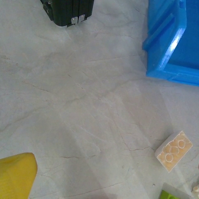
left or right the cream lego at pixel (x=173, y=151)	right
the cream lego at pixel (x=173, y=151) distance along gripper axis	13 centimetres
